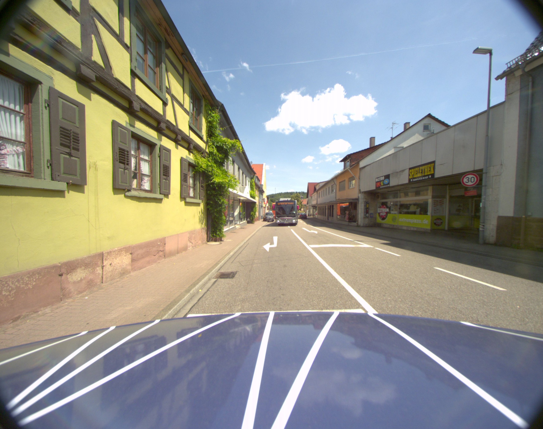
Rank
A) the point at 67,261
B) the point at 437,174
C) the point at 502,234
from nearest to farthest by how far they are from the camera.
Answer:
the point at 67,261, the point at 502,234, the point at 437,174

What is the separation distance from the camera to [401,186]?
13946mm

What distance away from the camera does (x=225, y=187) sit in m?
8.66

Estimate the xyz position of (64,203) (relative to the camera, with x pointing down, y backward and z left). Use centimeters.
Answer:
(-21, -308, 335)

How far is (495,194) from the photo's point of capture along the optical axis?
25.7 ft

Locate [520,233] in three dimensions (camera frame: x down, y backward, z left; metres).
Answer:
(0.60, -7.01, -9.13)

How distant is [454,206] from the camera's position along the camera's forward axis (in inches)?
610

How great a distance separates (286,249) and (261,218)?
30855 mm

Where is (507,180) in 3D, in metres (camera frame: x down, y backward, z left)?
(-1.40, -7.49, -9.23)

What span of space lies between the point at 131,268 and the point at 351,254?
271 inches

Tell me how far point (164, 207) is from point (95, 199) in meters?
2.16

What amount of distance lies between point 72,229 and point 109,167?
1.32 metres

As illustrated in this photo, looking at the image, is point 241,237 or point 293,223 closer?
point 241,237

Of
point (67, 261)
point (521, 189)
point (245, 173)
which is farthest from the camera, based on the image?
point (245, 173)

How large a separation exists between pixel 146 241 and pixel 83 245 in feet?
5.41

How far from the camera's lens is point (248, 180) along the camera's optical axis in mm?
23959

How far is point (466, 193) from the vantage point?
10832 millimetres

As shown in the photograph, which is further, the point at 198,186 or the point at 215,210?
the point at 215,210

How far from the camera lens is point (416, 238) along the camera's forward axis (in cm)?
1128

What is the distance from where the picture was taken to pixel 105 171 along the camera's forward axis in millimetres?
3765

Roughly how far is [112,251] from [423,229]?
55.0 feet

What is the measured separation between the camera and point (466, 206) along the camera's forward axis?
47.7 feet

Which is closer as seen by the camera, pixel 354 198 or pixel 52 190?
pixel 52 190
